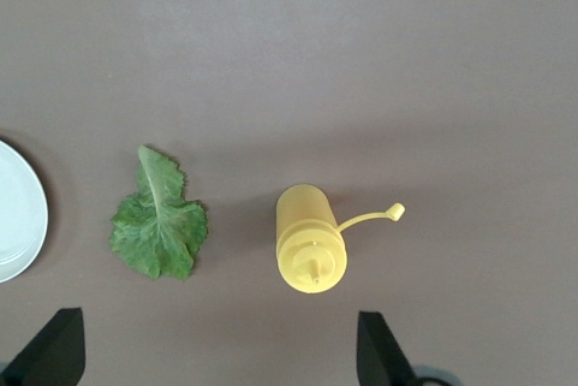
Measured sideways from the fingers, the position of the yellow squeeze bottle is 2.4 inches to the right.
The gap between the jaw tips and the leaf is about 16.5 inches.
